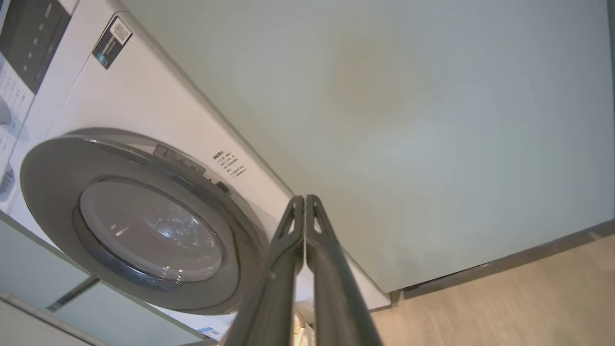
[request] Tell me which of the door at (x=140, y=216) and the surface at (x=77, y=177) is more distant from the lens.
[reply] Between the door at (x=140, y=216) and the surface at (x=77, y=177), the more distant from the lens is the door at (x=140, y=216).
[request] In this picture, how far from the camera is the surface at (x=393, y=176)?
[reply] The camera sees the surface at (x=393, y=176) at a depth of 337 millimeters.
[request] Which lies at a shorter distance from the camera: the surface at (x=169, y=238) or the surface at (x=171, y=149)?
[reply] Comparing how far the surface at (x=169, y=238) and the surface at (x=171, y=149) are from the camera, the nearer is the surface at (x=171, y=149).
[request] The door at (x=140, y=216) is how far from the surface at (x=393, y=176)?
[reply] The straight-line distance between the surface at (x=393, y=176) and the door at (x=140, y=216) is 492 millimeters.
[request] depth from camera for the surface at (x=153, y=218)
[reply] The distance from the camera to the surface at (x=153, y=218) is 472 millimeters.
[request] How far is the surface at (x=535, y=315) from where the picture was taken?
[reply] The camera's distance to the surface at (x=535, y=315) comes out to 392 millimeters.
[request] How far from the camera would you say the surface at (x=63, y=47) is?
[reply] The surface at (x=63, y=47) sits 269 millimeters from the camera.
[request] How far apart, point to point, are the surface at (x=169, y=238) and the surface at (x=535, y=315)?
[reply] The vector from the surface at (x=169, y=238) to the surface at (x=535, y=315) has a length of 725 millimeters.
